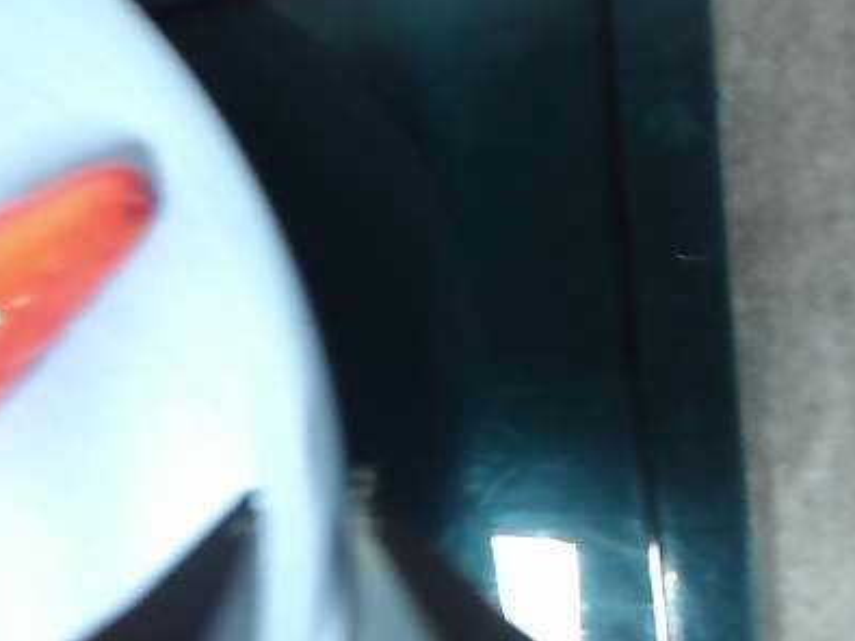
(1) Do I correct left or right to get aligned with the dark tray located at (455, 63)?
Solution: right
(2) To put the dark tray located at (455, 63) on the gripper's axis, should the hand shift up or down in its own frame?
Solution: up
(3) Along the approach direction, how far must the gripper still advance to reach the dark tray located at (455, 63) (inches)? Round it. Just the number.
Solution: 2
